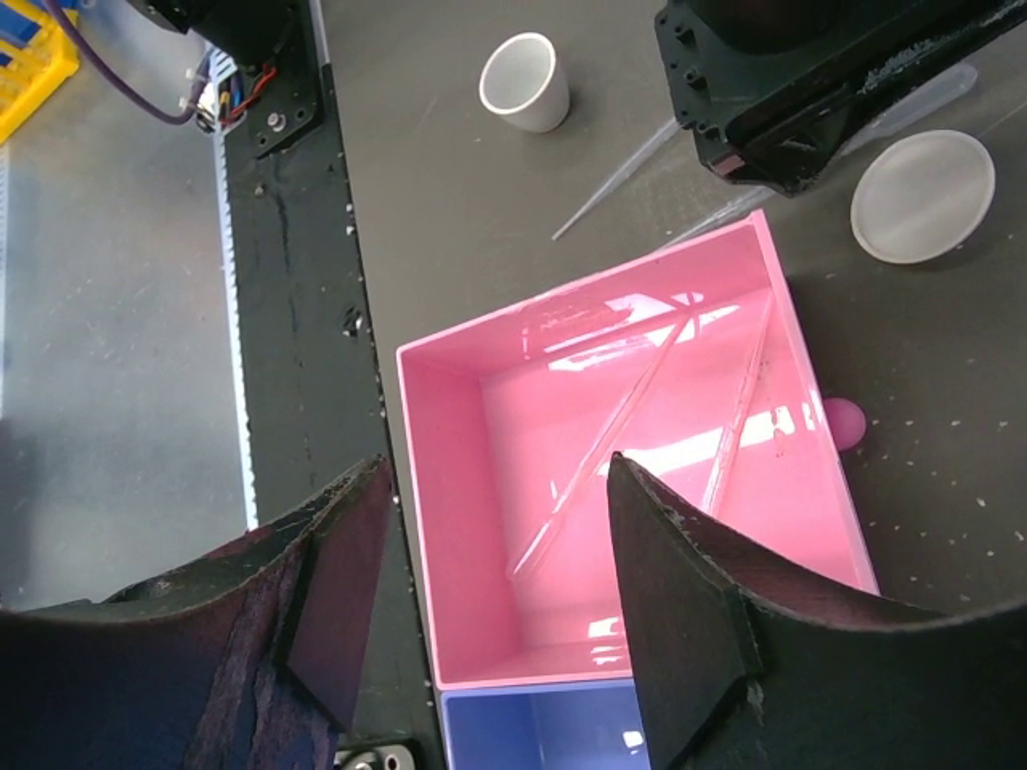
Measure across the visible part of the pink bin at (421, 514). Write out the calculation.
Real size ≈ 16.5 cm
Edge pixels: (418, 532), (820, 404)
Size in the image = sqrt((820 - 418)^2 + (532 - 404)^2) = 422 px
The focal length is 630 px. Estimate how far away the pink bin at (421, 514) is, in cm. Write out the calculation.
Depth = focal length * real size / size in the image = 630 * 16.5 / 422 = 24.6 cm
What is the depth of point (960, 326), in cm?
24.8
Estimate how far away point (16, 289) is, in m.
0.647
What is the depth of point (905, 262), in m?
0.250
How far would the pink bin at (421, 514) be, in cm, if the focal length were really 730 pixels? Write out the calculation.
Depth = focal length * real size / size in the image = 730 * 16.5 / 422 = 28.5 cm
